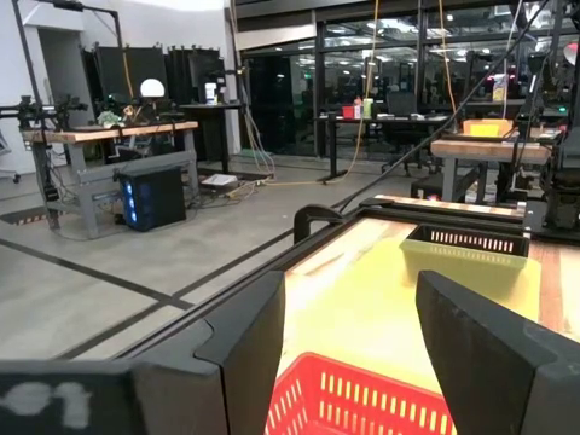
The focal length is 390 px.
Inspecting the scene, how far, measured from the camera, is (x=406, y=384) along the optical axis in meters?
0.26

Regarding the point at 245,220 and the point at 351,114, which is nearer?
the point at 245,220

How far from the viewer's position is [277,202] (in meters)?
4.17

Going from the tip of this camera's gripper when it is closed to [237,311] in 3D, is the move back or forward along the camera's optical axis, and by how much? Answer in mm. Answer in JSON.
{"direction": "back", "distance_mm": 28}

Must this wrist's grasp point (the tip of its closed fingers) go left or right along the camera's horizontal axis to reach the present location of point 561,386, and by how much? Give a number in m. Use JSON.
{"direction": "right", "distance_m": 0.019}

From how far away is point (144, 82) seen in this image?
3406 millimetres

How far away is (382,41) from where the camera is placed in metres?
4.77

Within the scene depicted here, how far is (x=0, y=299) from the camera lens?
237.7 centimetres

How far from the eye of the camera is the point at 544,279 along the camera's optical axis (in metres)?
0.51

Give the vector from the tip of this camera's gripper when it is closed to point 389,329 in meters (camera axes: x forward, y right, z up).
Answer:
(0.318, 0.093, -0.104)

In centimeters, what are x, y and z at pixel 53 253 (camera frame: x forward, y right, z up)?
(305.1, -176.9, -26.9)

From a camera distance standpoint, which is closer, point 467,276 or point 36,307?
point 467,276

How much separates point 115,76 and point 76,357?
2330 millimetres

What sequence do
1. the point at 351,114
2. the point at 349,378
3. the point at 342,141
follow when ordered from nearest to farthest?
the point at 349,378 → the point at 351,114 → the point at 342,141

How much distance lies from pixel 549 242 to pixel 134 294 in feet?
7.32

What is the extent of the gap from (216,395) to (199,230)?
3.45m

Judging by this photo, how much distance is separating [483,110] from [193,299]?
254.6cm

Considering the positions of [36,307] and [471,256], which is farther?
[36,307]

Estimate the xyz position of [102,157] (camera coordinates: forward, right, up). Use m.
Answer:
(3.623, -1.675, 0.536)

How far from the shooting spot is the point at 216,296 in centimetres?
49.3

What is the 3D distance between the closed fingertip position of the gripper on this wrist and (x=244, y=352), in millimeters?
47

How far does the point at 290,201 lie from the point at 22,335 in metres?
2.68

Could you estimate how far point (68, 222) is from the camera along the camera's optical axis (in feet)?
12.34

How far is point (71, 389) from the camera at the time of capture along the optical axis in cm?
3.7

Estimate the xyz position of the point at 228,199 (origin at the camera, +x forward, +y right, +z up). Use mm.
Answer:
(4363, -660, 192)

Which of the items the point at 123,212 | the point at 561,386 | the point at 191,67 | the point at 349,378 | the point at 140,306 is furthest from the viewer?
the point at 191,67

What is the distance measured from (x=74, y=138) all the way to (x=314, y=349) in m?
2.89
